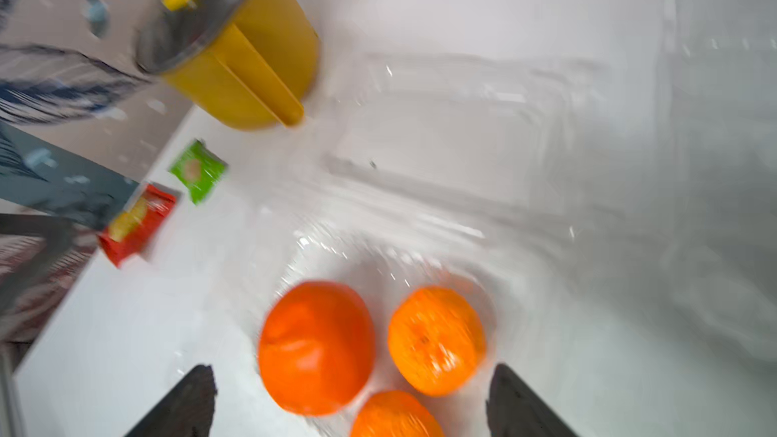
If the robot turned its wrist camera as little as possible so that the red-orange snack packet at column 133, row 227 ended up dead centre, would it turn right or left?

left

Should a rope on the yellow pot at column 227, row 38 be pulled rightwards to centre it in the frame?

yes

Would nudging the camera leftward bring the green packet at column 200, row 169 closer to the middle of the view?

yes

